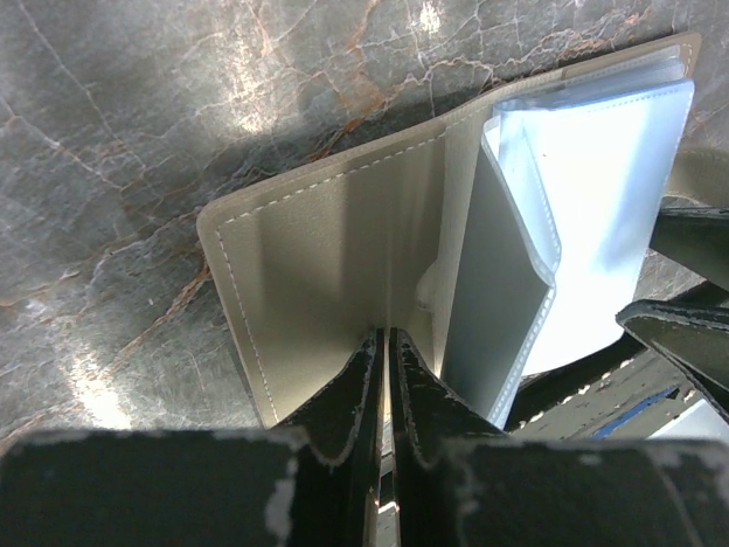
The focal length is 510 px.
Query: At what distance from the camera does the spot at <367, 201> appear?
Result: 12.2 centimetres.
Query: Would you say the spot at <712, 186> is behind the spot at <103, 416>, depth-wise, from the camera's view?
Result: Yes.
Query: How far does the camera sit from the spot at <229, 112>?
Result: 9.9 centimetres.
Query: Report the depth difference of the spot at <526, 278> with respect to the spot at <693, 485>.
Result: 8.1 centimetres.
